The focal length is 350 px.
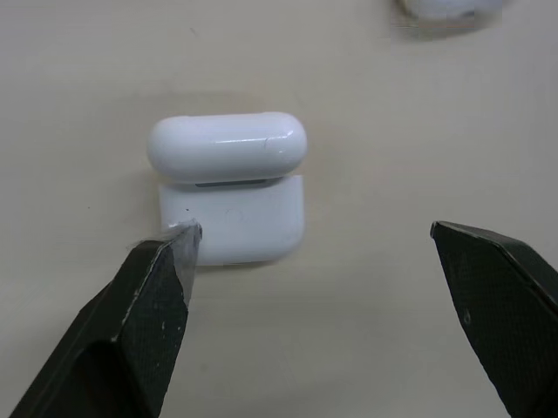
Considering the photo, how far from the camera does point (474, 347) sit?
0.260 feet

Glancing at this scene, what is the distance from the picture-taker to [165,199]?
0.368 ft

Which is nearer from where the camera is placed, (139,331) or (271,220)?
(139,331)

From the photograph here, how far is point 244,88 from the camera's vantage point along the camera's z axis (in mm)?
129

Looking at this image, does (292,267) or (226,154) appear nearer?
(226,154)

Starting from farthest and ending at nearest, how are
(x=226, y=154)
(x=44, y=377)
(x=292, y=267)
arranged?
(x=292, y=267) > (x=226, y=154) > (x=44, y=377)

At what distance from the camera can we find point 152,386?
6.4 centimetres

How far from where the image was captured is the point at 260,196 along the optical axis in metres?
0.11

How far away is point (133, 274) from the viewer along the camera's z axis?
6.6cm

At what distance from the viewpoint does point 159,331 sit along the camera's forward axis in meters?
0.07

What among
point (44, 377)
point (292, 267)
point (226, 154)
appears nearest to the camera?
point (44, 377)

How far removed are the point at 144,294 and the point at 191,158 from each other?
0.145ft

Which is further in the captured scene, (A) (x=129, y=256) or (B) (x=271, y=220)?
(B) (x=271, y=220)

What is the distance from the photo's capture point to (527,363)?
0.06 metres

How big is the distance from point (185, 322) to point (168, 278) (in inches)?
0.59

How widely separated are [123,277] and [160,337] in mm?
14

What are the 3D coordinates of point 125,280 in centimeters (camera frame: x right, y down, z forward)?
(-2.9, 1.3, 6.5)

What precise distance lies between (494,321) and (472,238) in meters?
0.02

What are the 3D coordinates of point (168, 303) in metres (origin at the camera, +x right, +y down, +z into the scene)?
(-0.023, 0.019, 0.073)

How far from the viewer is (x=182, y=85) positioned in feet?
0.42

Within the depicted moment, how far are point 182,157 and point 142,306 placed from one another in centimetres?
4.6

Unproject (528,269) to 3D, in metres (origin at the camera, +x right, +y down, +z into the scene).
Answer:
(0.048, 0.011, 0.065)
